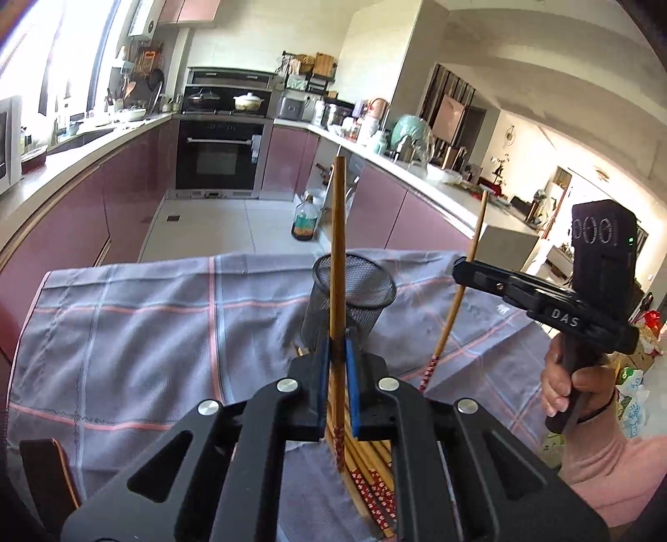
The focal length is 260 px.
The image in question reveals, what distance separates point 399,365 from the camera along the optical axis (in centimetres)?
29.6

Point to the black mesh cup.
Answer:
(350, 292)

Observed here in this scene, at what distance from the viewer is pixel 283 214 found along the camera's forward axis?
2.181 metres

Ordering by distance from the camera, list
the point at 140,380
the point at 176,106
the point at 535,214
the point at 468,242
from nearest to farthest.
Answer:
the point at 140,380
the point at 468,242
the point at 176,106
the point at 535,214

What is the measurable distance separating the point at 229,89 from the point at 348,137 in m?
1.275

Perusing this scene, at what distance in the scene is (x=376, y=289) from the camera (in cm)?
27.7

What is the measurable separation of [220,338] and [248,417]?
21.2 cm

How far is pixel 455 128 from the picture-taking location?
10.605 ft

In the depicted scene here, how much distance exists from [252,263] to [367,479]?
31.8 centimetres

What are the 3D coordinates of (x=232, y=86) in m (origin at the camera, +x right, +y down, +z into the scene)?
(-0.966, -1.712, 1.807)

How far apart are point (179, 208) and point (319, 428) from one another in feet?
7.434

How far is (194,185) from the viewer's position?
1.957 m

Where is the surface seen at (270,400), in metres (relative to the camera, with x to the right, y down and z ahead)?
(-0.022, 0.045, 0.078)

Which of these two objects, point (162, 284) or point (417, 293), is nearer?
point (162, 284)

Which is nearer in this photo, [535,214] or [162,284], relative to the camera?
[162,284]

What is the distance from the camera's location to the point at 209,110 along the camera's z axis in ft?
5.594

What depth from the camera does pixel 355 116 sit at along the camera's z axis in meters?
1.751

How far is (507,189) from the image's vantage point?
12.984 ft
